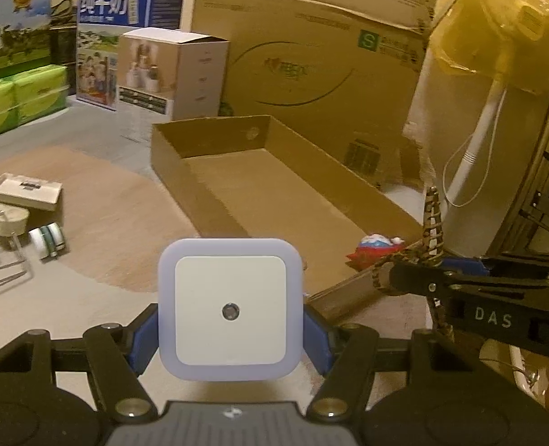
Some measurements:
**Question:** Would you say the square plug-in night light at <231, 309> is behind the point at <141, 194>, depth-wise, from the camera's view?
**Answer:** no

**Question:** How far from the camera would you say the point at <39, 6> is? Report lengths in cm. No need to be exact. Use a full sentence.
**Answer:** The point at <39, 6> has a depth from the camera of 44 cm.

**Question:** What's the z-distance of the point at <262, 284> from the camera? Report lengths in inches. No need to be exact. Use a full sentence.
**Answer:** From the viewpoint of this photo, the point at <262, 284> is 5 in away.

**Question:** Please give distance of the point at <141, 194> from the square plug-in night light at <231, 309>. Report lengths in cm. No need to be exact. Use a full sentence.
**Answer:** A straight line from the point at <141, 194> to the square plug-in night light at <231, 309> would be 33 cm long.

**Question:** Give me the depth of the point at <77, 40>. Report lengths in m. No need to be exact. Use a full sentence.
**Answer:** The z-distance from the camera to the point at <77, 40> is 0.56 m.

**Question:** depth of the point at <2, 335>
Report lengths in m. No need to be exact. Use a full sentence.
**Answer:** From the lens, the point at <2, 335> is about 0.21 m away.

